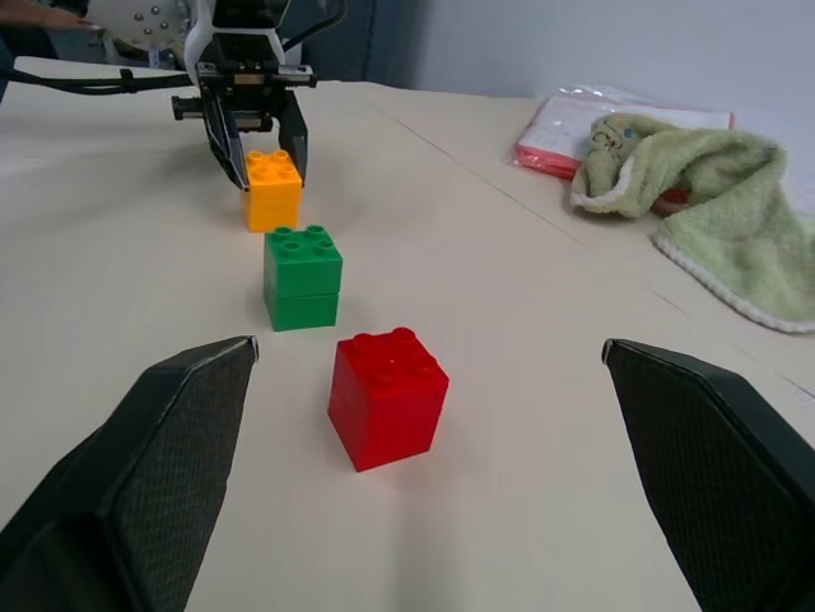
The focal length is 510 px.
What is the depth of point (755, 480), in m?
0.061
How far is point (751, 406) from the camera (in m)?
0.067
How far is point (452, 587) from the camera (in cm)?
15.5
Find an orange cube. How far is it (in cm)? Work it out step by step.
Position in the image: (275, 184)
Edges: (248, 191), (301, 191)
Apparent span = 301 - 248 = 53 px
Actual span ~ 3.1 cm
Distance = focal length * actual span / apparent span = 510 * 3.1 / 53 = 29.8 cm
